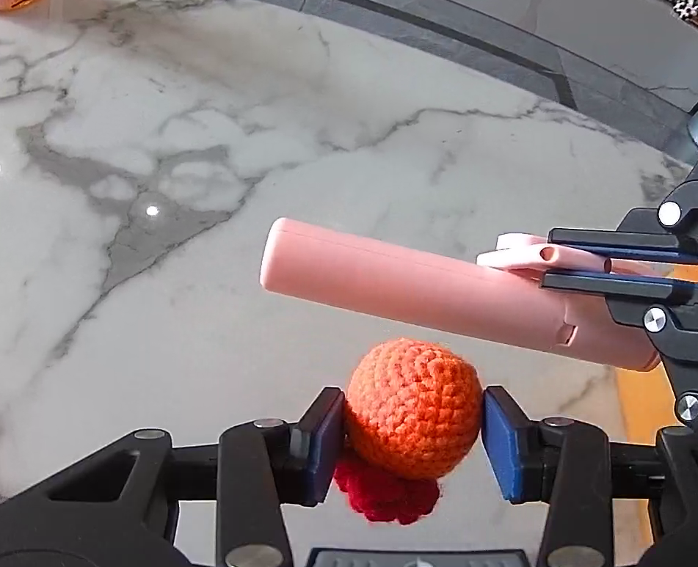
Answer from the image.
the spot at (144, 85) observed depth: 35.9 cm
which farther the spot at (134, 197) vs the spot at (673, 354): the spot at (134, 197)
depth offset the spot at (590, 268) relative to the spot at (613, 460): 7.0 cm
